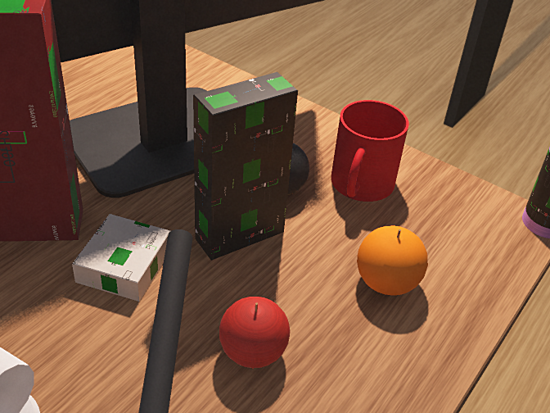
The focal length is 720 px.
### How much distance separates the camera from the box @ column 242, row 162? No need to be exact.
The box @ column 242, row 162 appears at a camera distance of 73 centimetres.

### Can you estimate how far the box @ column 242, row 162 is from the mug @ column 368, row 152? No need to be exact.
From the mug @ column 368, row 152 to the box @ column 242, row 162 it is 18 centimetres.

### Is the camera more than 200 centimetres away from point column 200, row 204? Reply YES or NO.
NO.

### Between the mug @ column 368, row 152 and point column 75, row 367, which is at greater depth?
Checking the mug @ column 368, row 152 against point column 75, row 367, the farther from the camera turns out to be the mug @ column 368, row 152.

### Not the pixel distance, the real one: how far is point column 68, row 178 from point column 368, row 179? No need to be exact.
Straight-line distance, point column 68, row 178 to point column 368, row 179: 35 centimetres.

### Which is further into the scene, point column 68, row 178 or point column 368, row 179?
Of the pair point column 68, row 178 and point column 368, row 179, the one farther out is point column 368, row 179.

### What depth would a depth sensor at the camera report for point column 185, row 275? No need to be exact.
Looking through the camera, point column 185, row 275 is about 60 centimetres away.

